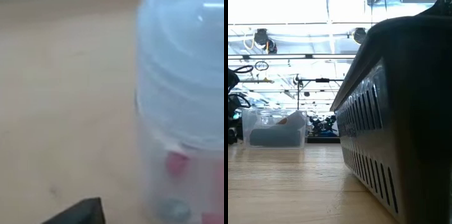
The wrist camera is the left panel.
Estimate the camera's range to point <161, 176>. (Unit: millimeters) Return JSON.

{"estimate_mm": 91}

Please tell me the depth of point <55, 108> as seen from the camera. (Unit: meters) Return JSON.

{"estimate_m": 0.142}

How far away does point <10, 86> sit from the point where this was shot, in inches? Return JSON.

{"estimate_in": 5.9}

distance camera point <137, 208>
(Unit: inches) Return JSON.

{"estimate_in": 4.6}

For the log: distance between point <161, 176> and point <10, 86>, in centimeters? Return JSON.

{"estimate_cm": 7.8}

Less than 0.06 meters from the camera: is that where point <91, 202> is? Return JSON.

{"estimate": false}

